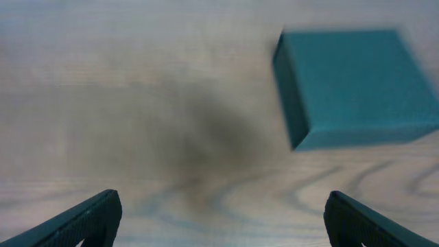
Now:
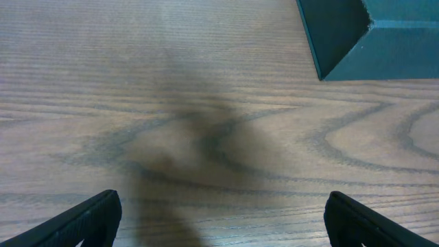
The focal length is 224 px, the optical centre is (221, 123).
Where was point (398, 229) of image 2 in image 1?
on the gripper
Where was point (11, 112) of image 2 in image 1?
[91, 184]
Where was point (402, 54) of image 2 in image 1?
[342, 138]
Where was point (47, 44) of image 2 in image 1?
[109, 136]
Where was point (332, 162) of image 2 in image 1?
[298, 213]
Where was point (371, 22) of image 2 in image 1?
[310, 128]
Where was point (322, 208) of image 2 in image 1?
[291, 246]
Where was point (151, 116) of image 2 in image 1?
[177, 184]
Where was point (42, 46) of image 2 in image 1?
[106, 137]
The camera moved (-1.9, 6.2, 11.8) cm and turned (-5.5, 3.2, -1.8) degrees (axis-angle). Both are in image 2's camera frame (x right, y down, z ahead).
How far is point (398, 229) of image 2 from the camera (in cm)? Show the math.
In image 1: it moves with the camera, so can't triangulate
Depth by eye ≈ 6.2 cm
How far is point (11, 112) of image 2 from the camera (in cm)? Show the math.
In image 1: (91, 184)
Lens distortion: small
Corrected for the turn = (91, 184) rotated by (5.5, -3.2, 1.8) degrees = (75, 159)
Shift in x = 75 − 11 = 64 px
Pixels from centre = 75 − 221 = -146 px
Depth = (focal length × move right − pixels from centre × move ahead) / shift = (224 × (-1.9) − (-146) × 11.8) / 64 = (-425.6 − (-1722.8)) / 64 = 1297.2 / 64 = 20.3 cm
